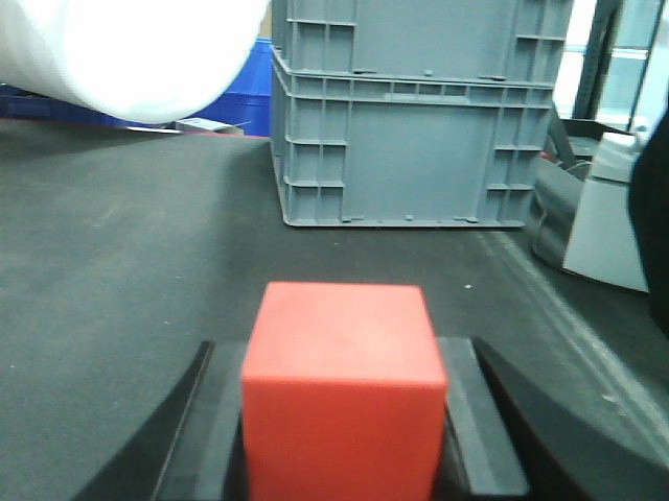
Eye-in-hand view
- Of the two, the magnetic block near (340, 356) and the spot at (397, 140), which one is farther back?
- the spot at (397, 140)
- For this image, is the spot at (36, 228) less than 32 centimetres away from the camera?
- no
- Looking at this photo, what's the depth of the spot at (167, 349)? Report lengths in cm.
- about 50.1 centimetres
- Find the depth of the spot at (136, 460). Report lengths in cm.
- about 7.3 centimetres
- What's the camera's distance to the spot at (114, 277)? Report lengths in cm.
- about 62.3 centimetres
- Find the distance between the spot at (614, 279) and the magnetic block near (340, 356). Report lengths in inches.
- about 26.8 inches
